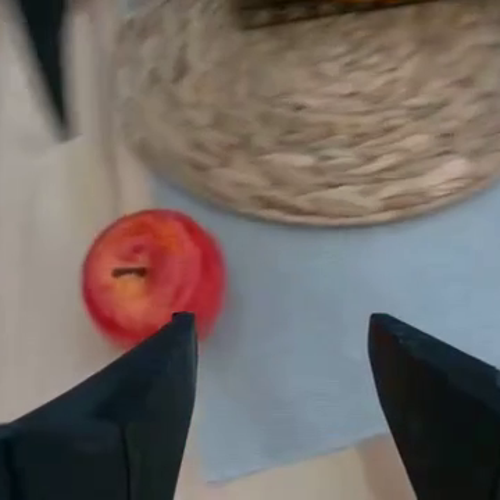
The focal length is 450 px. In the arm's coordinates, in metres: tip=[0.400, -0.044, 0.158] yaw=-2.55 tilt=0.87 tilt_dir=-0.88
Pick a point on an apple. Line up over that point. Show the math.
Apple: at (154, 272)
Where the gripper would land: (299, 426)
Gap right in the image ≈ -0.070 m
Gap up in the image ≈ 0.066 m
Image right, in the arm's axes = (cos(yaw), sin(yaw)) = (cos(-2.55), sin(-2.55)) = (-0.830, -0.558)
Image up, in the arm's axes = (-sin(yaw), cos(yaw)) = (0.558, -0.830)
Move = gap right × image right + gap up × image up = -0.070 × (-0.830, -0.558) + 0.066 × (0.558, -0.830) = (0.095, -0.016) m
Target = tip + move = (0.400, -0.044) + (0.095, -0.016) = (0.495, -0.060) m
Length of the move = √(0.095² + (-0.016)²) = 0.096 m
Already lined up (within 0.02 m)? 0.096 ≥ 0.02, so no
